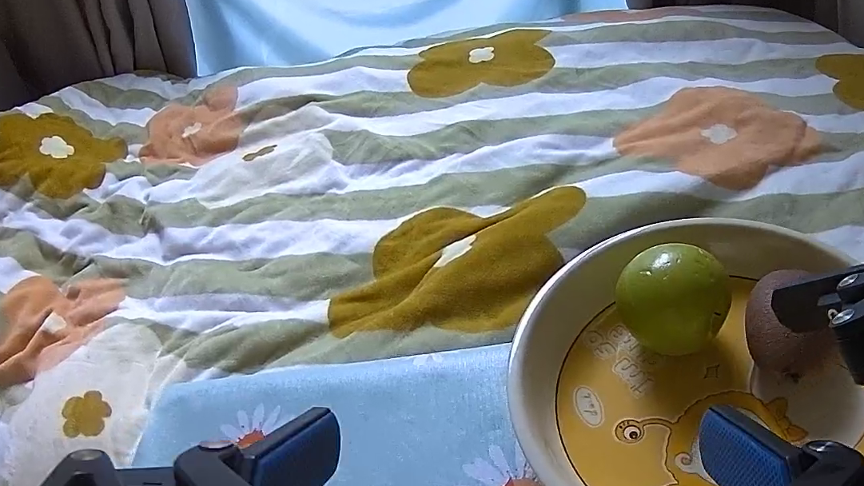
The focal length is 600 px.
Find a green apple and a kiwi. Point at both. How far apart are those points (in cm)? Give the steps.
Green apple: pixel (672, 292), depth ≈ 26.5 cm
Kiwi: pixel (778, 350), depth ≈ 25.1 cm
Gap across the image ≈ 5.5 cm
Depth gap = 26.5 - 25.1 = 1.4 cm
Straight-line distance = √(gap across the image² + depth gap²) = √(5.5² + 1.4²) = 5.7 cm
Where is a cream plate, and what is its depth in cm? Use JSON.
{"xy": [606, 418], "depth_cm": 26.8}
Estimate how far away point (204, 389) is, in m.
0.315
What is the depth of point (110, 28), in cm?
112.7
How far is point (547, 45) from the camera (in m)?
1.029
